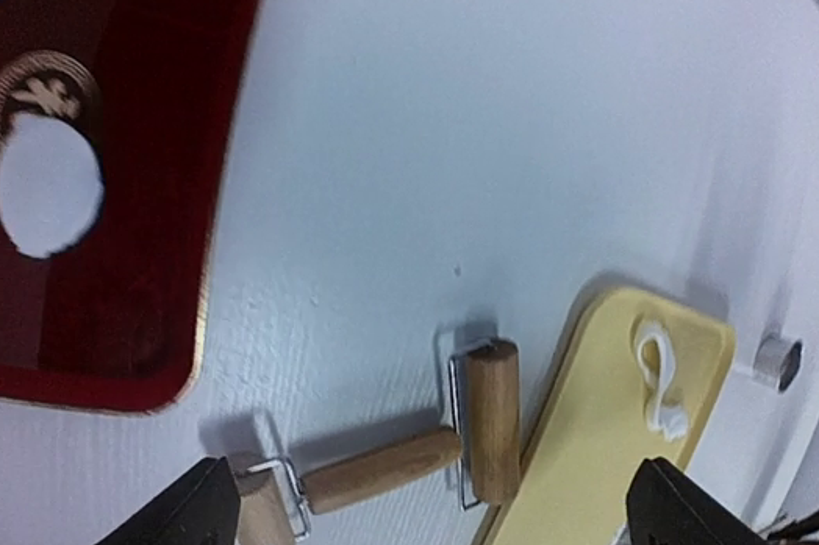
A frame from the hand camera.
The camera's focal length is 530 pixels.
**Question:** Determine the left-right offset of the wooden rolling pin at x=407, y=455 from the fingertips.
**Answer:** Maybe 1.8 cm to the left.

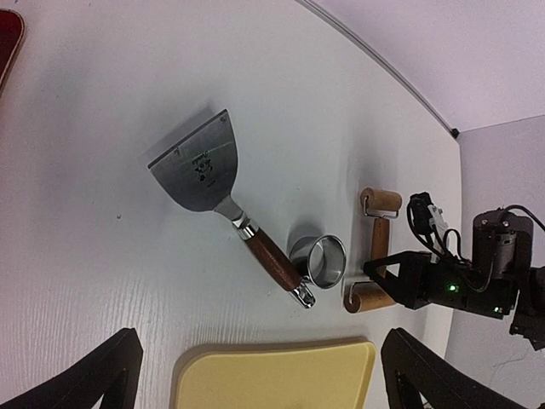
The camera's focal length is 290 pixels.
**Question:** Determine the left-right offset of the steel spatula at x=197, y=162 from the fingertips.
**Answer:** Maybe 6.0 cm to the left.

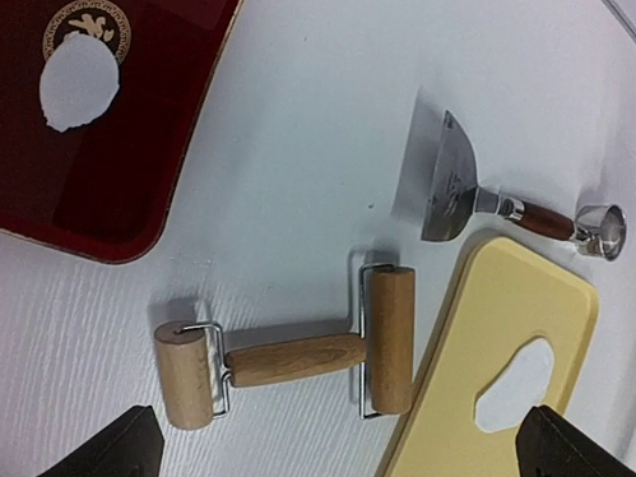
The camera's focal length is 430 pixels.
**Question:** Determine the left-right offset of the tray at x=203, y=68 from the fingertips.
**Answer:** Maybe 8.7 cm to the left.

